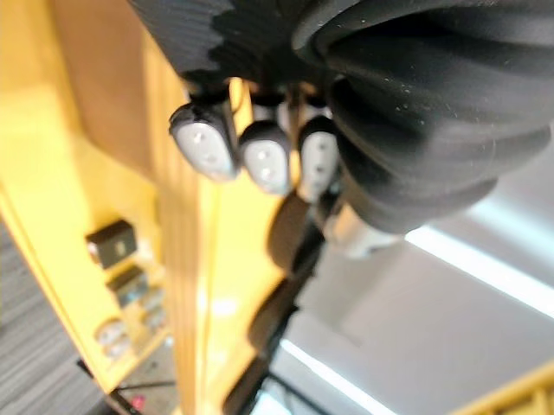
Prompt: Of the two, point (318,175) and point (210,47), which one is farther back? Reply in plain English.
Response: Of point (318,175) and point (210,47), the one with the larger depth is point (318,175).

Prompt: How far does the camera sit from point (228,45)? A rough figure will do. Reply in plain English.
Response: The camera is separated from point (228,45) by 77 mm.

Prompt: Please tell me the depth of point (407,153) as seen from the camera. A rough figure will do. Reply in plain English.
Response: Point (407,153) sits 61 mm from the camera.

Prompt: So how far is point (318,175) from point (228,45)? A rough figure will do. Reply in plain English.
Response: The Euclidean distance from point (318,175) to point (228,45) measures 50 mm.

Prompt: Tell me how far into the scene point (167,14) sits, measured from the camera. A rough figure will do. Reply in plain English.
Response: The picture puts point (167,14) at a depth of 66 mm.

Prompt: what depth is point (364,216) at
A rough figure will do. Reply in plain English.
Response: The range from the camera to point (364,216) is 84 mm.

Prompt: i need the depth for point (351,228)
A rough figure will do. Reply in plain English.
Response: Along the camera's viewing axis, point (351,228) is 94 mm out.

